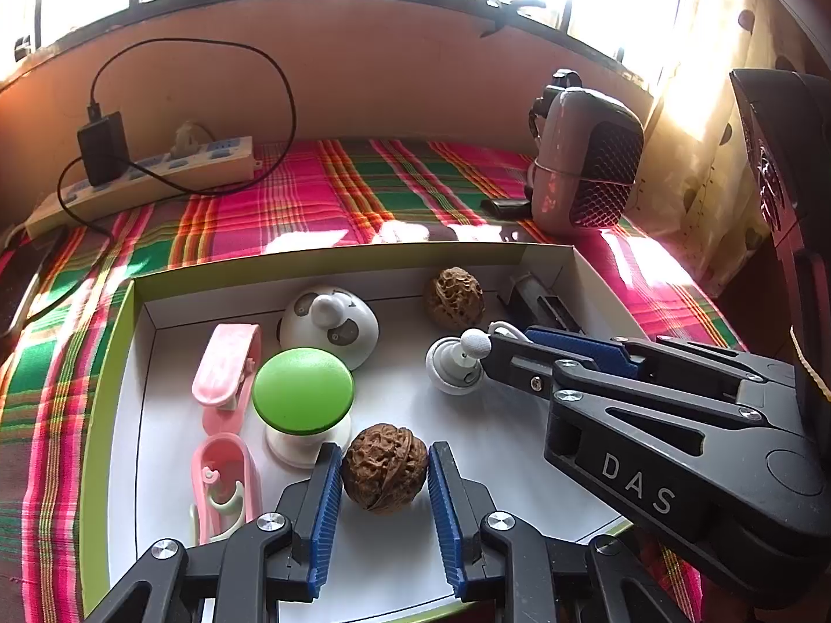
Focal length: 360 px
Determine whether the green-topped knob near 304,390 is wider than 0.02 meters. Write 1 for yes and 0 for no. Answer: 1
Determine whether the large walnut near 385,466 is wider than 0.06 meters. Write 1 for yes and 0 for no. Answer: 0
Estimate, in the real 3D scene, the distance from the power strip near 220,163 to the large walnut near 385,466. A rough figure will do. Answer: That's roughly 11 inches.
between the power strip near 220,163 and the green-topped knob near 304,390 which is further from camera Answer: The power strip is deeper.
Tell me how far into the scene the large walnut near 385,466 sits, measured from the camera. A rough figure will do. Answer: About 4 inches.
